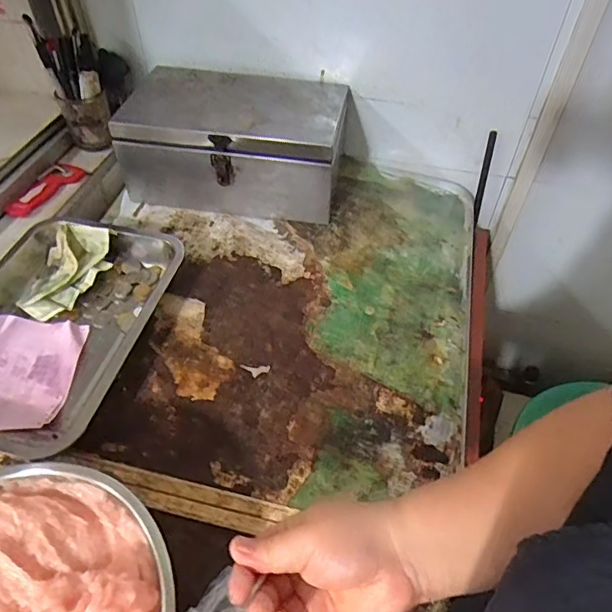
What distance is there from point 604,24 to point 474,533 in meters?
0.739

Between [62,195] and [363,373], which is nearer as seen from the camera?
[363,373]

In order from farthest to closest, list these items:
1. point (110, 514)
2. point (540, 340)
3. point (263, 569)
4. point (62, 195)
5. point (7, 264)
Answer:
point (540, 340) > point (62, 195) > point (7, 264) > point (110, 514) > point (263, 569)

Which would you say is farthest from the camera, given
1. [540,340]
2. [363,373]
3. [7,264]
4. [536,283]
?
[540,340]

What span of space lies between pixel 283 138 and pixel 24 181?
38.1 cm

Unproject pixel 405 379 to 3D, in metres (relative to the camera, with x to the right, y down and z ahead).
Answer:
(0.112, 0.083, 0.570)

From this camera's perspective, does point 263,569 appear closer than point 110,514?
Yes

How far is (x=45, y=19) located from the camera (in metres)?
0.758

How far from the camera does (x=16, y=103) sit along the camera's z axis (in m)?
0.861

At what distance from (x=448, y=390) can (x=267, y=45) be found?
21.72 inches

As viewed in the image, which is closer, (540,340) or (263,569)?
(263,569)

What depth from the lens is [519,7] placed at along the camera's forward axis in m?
0.760

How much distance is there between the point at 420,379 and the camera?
570mm

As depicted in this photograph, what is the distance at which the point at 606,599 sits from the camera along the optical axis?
0.186 metres

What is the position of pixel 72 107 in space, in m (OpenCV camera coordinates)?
(-0.339, -0.288, 0.735)

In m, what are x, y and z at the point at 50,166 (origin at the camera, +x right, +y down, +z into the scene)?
(-0.381, -0.208, 0.755)

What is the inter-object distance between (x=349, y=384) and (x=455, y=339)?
0.156 metres

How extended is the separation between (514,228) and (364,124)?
1.057 feet

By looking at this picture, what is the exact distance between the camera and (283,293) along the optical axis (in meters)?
0.653

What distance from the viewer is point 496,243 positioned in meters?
0.909

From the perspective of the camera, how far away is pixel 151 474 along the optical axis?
49.2 cm

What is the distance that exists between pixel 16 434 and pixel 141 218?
1.157 feet

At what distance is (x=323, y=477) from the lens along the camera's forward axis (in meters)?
0.492
